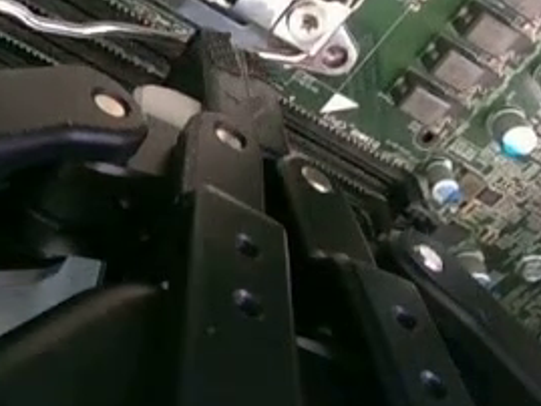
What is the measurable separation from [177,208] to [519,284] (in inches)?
5.87

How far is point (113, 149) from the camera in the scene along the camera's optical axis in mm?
104

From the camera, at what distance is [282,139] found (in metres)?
0.134

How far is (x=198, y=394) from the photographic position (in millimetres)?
69

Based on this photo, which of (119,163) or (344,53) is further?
(344,53)

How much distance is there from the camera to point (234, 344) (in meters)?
0.077

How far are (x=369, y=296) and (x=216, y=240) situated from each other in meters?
0.020

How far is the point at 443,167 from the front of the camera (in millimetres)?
196

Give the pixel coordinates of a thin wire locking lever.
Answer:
(61, 27)

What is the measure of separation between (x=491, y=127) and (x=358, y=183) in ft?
0.108

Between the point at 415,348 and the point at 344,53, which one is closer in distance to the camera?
the point at 415,348

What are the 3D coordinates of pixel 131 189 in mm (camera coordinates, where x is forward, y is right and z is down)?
(108, -19, -2)

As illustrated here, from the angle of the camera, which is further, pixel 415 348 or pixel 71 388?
pixel 415 348

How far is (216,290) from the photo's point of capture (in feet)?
0.271

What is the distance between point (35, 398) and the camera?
6.8 centimetres

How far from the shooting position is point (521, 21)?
0.174 metres

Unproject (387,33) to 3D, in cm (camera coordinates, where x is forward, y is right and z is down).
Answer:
(17.5, 2.5, -3.7)

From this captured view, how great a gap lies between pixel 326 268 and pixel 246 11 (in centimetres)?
7.7
